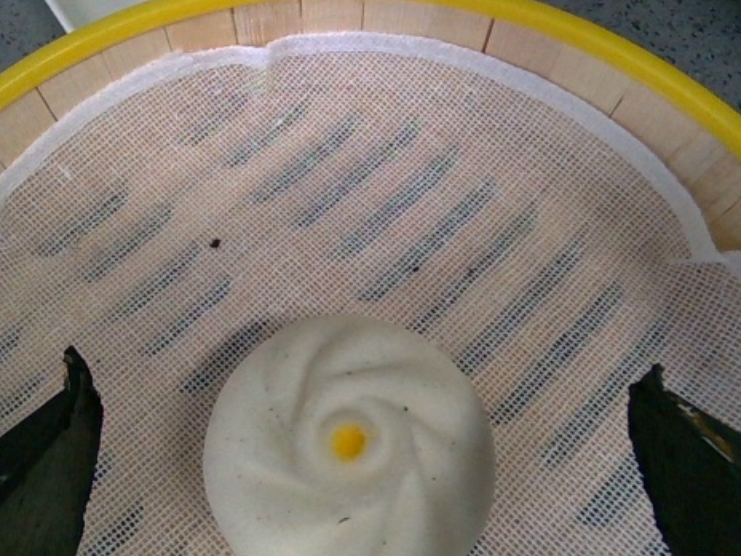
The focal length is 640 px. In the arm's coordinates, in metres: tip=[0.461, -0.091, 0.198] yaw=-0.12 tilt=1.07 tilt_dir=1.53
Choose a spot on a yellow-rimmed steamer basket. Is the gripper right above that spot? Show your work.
Yellow-rimmed steamer basket: pixel (460, 2)
Where the gripper would land: (357, 425)
Gap right in the picture: about 0.028 m
Gap up in the picture: about 0.100 m
Picture right, in the arm's axes = (cos(yaw), sin(yaw)) = (cos(-0.12), sin(-0.12)) = (0.993, -0.120)
Picture up, in the arm's axes = (-sin(yaw), cos(yaw)) = (0.120, 0.993)
Move = gap right * picture right + gap up * picture up = 0.028 * (0.993, -0.120) + 0.100 * (0.120, 0.993) = (0.040, 0.096) m
Goal = tip + move = (0.461, -0.091) + (0.040, 0.096) = (0.501, 0.005) m
Distance to move = sqrt(0.040^2 + 0.096^2) = 0.104 m
Lined up (within 0.02 m)? 0.104 >= 0.02, so no
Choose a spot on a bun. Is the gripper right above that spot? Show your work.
Bun: pixel (348, 460)
Where the gripper would land: (357, 425)
Gap right in the picture: about -0.002 m
Gap up in the picture: about -0.006 m
Picture right, in the arm's axes = (cos(yaw), sin(yaw)) = (cos(-0.12), sin(-0.12)) = (0.993, -0.120)
Picture up, in the arm's axes = (-sin(yaw), cos(yaw)) = (0.120, 0.993)
Move = gap right * picture right + gap up * picture up = -0.002 * (0.993, -0.120) + (-0.006) * (0.120, 0.993) = (-0.003, -0.006) m
Goal = tip + move = (0.461, -0.091) + (-0.003, -0.006) = (0.458, -0.097) m
Distance to move = sqrt((-0.003)^2 + (-0.006)^2) = 0.007 m
Lined up (within 0.02 m)? 0.007 < 0.02, so yes
